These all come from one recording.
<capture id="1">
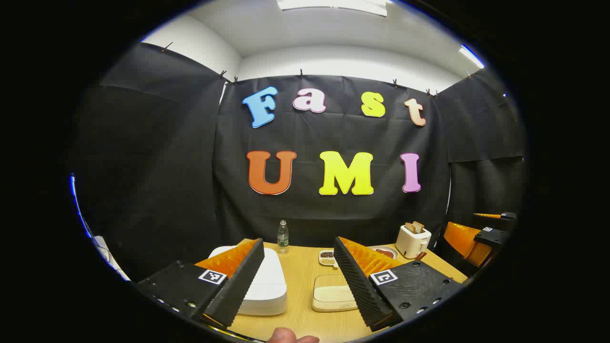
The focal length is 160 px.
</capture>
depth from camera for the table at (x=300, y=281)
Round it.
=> 43 cm
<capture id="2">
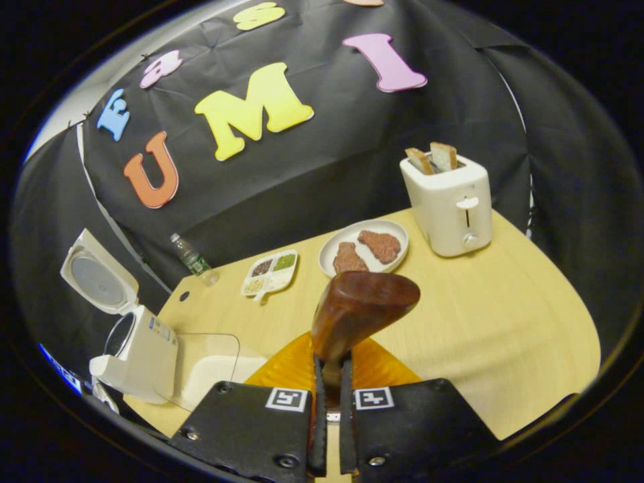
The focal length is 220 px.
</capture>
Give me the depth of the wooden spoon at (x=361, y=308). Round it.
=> 7 cm
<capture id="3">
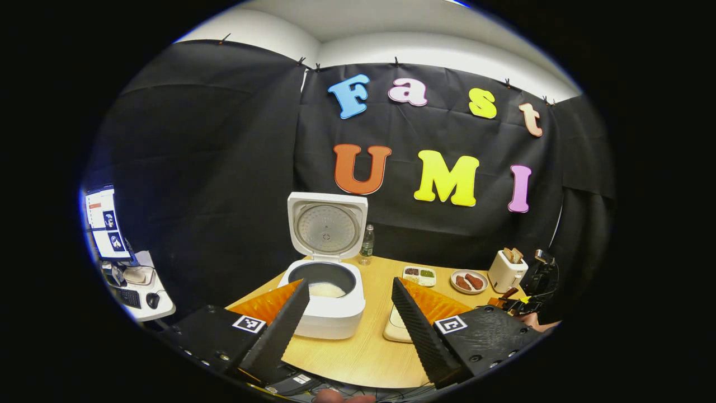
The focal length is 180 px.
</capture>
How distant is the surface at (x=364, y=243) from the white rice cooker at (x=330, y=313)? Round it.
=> 48 cm
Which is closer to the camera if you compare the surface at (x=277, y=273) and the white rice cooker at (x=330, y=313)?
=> the white rice cooker at (x=330, y=313)
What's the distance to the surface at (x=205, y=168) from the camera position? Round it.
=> 55 cm
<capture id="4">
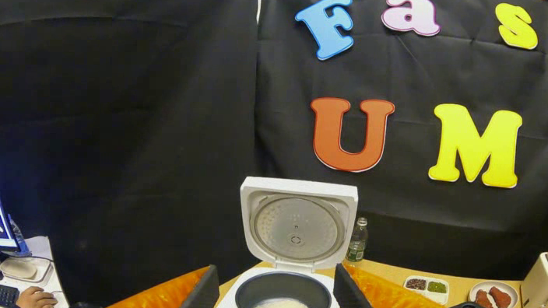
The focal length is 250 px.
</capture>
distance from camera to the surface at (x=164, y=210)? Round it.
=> 80 cm
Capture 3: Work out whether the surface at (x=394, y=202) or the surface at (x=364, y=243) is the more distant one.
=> the surface at (x=394, y=202)
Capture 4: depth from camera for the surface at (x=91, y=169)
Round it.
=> 64 cm
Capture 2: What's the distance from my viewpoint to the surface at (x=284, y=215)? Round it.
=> 70 cm
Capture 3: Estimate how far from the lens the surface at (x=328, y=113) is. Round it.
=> 91 cm
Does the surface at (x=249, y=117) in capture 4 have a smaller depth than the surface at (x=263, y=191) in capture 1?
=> nope
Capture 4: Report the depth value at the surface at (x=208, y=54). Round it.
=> 86 cm
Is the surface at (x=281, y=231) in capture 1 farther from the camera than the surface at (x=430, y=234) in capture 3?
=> nope
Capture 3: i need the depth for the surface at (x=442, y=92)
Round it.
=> 72 cm
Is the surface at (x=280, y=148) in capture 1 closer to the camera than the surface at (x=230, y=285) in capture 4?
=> nope
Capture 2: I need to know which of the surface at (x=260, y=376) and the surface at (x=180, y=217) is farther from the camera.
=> the surface at (x=180, y=217)
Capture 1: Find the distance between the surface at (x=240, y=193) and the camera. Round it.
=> 85 cm
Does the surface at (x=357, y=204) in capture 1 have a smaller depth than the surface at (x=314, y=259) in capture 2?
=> nope
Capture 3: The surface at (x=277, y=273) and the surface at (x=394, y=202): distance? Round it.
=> 83 cm
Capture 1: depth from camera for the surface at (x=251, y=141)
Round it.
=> 91 cm
